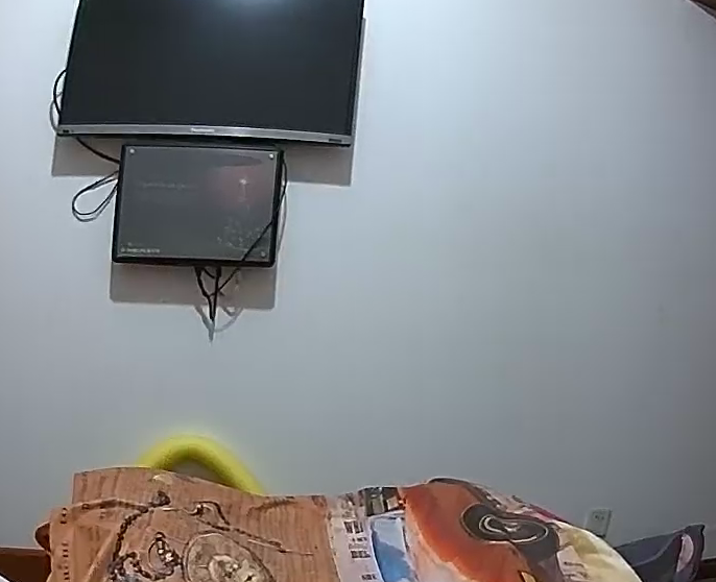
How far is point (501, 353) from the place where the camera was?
5.662ft

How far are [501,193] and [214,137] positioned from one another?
76.9 cm

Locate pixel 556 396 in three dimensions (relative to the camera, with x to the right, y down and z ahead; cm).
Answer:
(57.2, 29.4, 176.4)

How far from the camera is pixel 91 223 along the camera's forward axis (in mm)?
1516

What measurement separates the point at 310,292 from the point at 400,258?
0.25 m

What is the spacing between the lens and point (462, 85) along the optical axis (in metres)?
1.70

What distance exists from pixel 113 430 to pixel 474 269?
40.76 inches

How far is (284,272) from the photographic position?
5.284 ft

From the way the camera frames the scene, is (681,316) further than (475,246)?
Yes

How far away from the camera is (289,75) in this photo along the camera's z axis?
1.54 m

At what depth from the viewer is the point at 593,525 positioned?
1797 millimetres

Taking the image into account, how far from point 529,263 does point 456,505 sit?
36.85 inches

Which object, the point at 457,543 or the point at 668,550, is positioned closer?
the point at 457,543

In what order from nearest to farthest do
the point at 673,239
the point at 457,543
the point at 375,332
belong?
the point at 457,543
the point at 375,332
the point at 673,239

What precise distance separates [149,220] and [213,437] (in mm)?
569

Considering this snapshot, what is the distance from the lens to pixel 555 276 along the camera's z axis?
175.4 centimetres

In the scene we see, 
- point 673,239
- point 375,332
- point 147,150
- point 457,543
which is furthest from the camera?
point 673,239

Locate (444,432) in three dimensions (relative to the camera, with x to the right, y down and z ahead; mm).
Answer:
(234, 381, 1699)

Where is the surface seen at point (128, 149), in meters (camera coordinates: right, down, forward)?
(-0.550, -0.359, 1.467)

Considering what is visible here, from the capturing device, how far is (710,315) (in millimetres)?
1869

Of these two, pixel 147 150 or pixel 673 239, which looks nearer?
pixel 147 150

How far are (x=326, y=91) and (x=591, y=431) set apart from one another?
1.22 m

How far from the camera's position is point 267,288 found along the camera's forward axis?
1.60 meters
